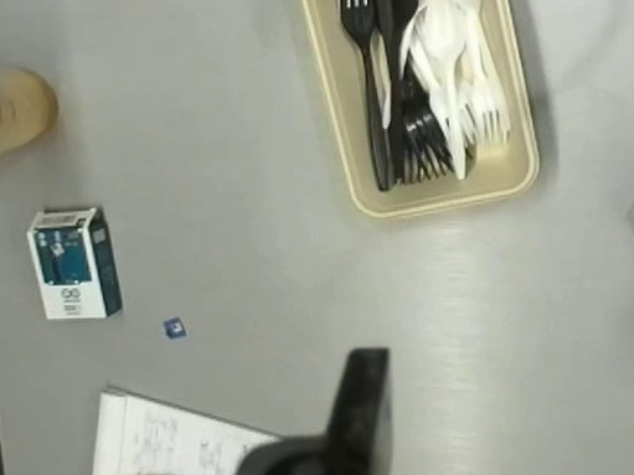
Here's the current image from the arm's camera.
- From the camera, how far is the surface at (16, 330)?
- The camera is 923 millimeters from the surface at (16, 330).
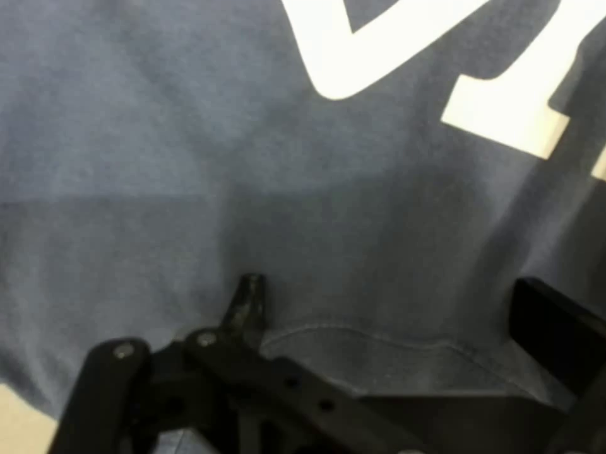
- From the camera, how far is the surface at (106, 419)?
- The camera is 86 millimeters from the surface at (106, 419).
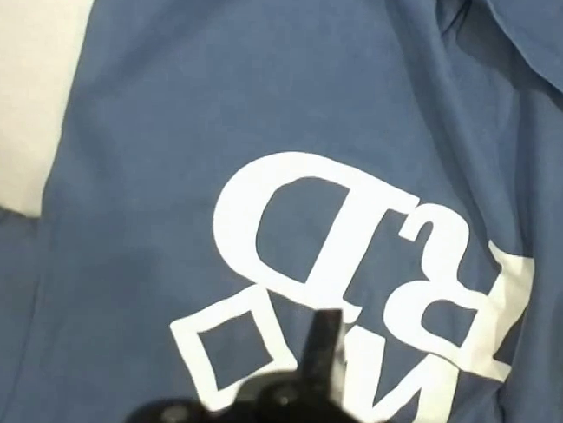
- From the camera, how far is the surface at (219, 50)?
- The camera is 432 millimeters from the surface at (219, 50).
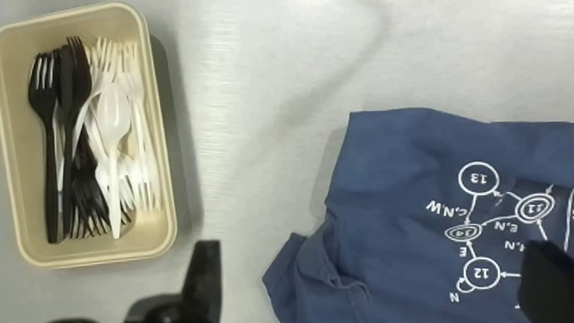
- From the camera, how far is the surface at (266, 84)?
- The camera is 508 millimeters from the surface at (266, 84).
